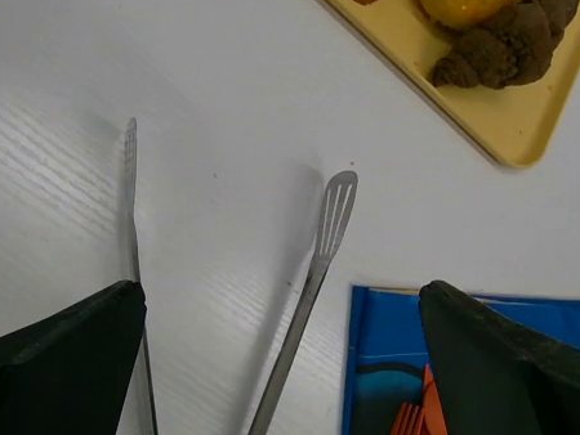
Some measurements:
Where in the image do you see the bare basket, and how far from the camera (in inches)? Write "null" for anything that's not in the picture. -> null
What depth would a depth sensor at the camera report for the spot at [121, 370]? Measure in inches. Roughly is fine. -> Approximately 5 inches.
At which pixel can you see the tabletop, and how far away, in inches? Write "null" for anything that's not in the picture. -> [41, 75], 11 inches
